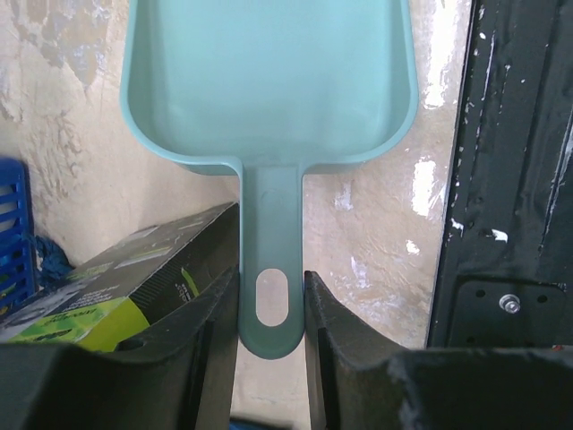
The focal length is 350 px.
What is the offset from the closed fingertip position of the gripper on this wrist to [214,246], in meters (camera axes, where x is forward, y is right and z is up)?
(0.069, -0.040, 0.006)

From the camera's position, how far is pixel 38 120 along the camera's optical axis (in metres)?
0.280

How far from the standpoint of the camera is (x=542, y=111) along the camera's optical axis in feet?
0.693

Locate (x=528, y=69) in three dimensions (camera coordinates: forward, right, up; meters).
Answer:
(0.206, 0.141, 0.088)

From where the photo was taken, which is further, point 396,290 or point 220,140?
point 396,290

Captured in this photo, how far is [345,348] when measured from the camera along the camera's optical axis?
0.070 meters

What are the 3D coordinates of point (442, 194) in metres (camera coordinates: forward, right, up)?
(0.242, 0.105, 0.016)

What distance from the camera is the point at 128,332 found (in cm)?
13.6

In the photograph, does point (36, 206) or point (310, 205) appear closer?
point (310, 205)

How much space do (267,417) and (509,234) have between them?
27.3 cm

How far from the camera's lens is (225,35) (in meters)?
0.189

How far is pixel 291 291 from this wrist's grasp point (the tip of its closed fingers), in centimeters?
1.2

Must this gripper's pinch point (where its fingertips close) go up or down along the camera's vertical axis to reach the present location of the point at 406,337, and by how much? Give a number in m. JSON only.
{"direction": "down", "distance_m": 0.073}

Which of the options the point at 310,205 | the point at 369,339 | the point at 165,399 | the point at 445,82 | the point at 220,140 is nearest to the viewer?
the point at 165,399

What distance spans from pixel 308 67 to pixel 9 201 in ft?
0.869

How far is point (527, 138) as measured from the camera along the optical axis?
21.7 centimetres

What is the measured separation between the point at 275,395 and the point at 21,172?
297 mm

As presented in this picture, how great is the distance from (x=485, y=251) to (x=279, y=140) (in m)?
0.169

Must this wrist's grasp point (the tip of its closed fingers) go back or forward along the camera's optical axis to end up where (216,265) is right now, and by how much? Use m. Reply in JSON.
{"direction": "forward", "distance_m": 0.065}

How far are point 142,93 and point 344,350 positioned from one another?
0.544ft

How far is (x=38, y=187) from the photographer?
0.990 feet

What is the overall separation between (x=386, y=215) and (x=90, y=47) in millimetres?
249

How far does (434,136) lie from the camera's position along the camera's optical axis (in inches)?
9.10

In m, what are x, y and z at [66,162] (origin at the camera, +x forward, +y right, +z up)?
(0.289, -0.188, 0.046)

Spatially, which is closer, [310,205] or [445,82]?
[445,82]

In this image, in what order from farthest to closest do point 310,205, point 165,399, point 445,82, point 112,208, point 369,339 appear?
point 112,208 > point 310,205 > point 445,82 > point 369,339 > point 165,399

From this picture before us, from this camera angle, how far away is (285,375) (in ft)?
1.048
